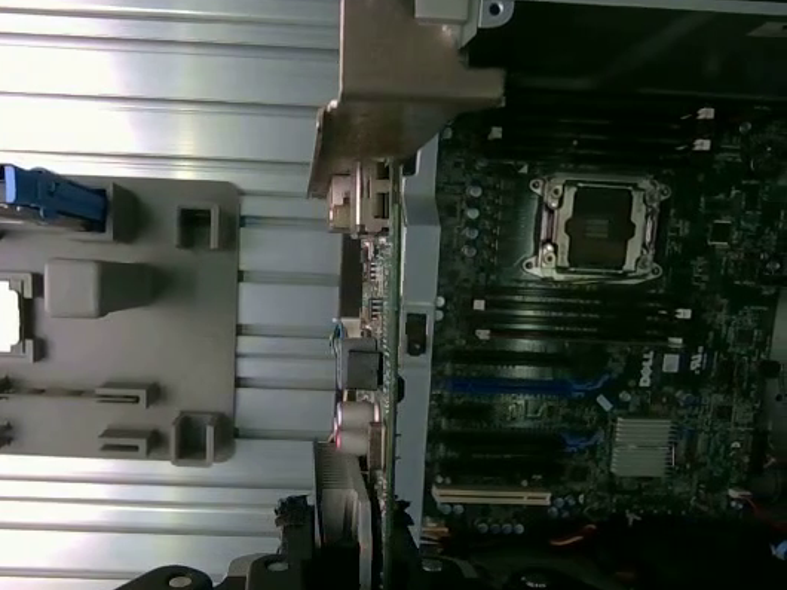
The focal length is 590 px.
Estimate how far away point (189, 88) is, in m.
0.412
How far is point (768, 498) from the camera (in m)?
0.444
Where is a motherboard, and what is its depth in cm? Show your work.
Position in the image: (614, 231)
Edge pixels: (600, 519), (616, 102)
Size in pixels = √((616 − 600)² + (519 − 102)²) = 417 px
Actual size ≈ 30.4 cm
Depth = focal length × actual size / size in pixels = 590 × 30.4 / 417 = 43.0 cm
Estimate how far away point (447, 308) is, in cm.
41.8
